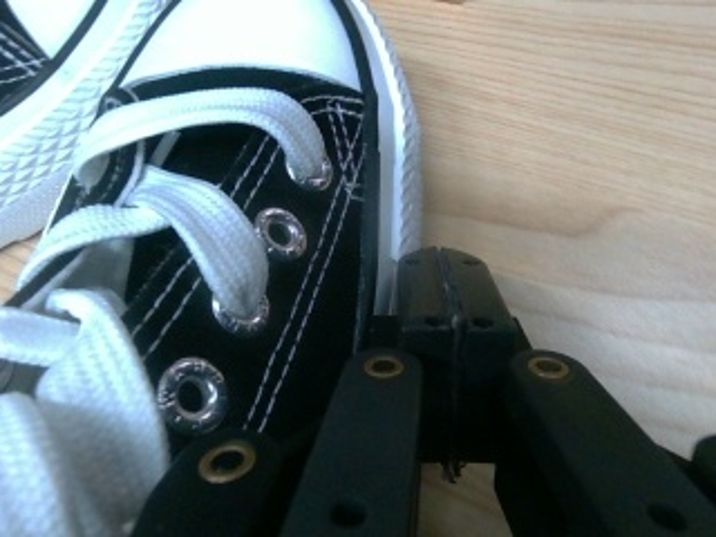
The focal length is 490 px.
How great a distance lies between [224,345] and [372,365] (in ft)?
0.11

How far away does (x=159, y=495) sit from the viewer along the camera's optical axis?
54mm

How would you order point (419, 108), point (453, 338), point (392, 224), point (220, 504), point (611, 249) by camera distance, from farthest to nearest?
point (419, 108), point (611, 249), point (392, 224), point (453, 338), point (220, 504)

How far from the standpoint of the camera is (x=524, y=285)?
124mm

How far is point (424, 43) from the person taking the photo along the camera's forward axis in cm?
16.4

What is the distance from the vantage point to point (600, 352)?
11.4 centimetres

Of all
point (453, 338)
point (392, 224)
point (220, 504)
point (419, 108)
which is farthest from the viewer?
point (419, 108)

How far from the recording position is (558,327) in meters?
0.12

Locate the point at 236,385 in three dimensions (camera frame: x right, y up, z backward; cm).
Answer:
(-2.0, -2.0, -8.3)

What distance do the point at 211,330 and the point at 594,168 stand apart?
0.11 metres

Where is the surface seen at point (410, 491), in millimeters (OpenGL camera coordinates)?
(6, -23, -51)

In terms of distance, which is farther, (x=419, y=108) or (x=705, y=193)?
(x=419, y=108)

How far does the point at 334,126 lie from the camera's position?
103 mm

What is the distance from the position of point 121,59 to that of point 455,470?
13.5cm

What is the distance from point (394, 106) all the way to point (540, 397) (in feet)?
0.23

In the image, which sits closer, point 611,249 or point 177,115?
point 177,115

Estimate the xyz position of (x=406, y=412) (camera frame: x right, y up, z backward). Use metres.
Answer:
(0.006, -0.019, -0.062)

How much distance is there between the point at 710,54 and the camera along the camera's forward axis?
0.466ft

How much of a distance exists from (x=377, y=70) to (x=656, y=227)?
0.08 metres

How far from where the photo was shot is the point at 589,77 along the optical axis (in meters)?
0.15

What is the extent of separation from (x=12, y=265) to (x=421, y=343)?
14.1cm

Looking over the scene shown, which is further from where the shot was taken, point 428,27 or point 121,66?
point 428,27

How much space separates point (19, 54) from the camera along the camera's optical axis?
13.4 centimetres
